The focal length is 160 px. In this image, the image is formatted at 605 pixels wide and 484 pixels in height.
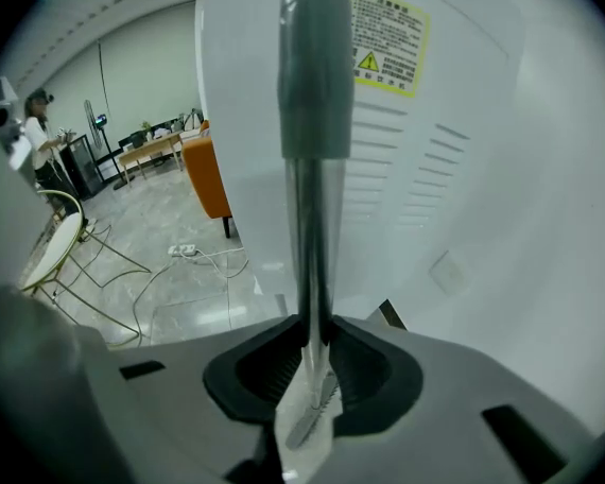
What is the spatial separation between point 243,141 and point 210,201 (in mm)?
764

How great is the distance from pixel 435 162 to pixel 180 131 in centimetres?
335.5

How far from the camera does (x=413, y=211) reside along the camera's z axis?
159 millimetres

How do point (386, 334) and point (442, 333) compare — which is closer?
point (386, 334)

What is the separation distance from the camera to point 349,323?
0.290ft

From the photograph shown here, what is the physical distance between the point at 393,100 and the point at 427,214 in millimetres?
141

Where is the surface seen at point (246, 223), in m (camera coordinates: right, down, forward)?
(-0.058, -0.019, 0.163)

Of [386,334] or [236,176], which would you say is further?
[236,176]

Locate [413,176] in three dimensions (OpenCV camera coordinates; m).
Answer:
(0.105, -0.062, 0.126)

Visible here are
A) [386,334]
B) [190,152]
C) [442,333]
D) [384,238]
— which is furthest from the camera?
[190,152]

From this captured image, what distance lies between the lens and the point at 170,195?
1.309 m

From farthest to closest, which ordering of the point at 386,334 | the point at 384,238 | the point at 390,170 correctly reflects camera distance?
1. the point at 384,238
2. the point at 390,170
3. the point at 386,334

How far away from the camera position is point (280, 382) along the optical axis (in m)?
0.078

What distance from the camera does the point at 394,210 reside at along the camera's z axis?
0.157m

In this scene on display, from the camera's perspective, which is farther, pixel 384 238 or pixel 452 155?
pixel 384 238

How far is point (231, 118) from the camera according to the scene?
0.303 feet

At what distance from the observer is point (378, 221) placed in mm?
167

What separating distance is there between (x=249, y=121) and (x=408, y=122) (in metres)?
0.119

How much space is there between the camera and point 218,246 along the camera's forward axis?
2.896ft

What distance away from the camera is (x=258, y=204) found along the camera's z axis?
0.483ft

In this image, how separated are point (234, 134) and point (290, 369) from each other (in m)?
0.166

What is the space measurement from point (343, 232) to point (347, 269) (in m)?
0.079

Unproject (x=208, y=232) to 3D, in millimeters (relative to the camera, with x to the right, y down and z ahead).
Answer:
(-605, -54, 962)
